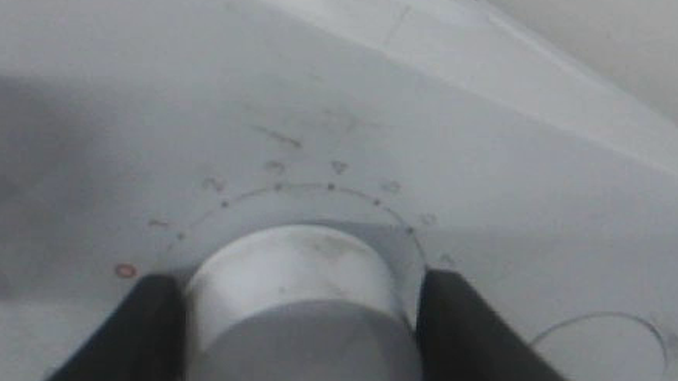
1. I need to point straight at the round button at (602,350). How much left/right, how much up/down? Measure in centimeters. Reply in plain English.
The alignment correction needed for the round button at (602,350) in the gripper frame is 5.7 cm to the right and 1.6 cm down.
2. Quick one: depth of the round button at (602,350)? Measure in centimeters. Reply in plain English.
The distance between the lens and the round button at (602,350) is 14.3 cm.
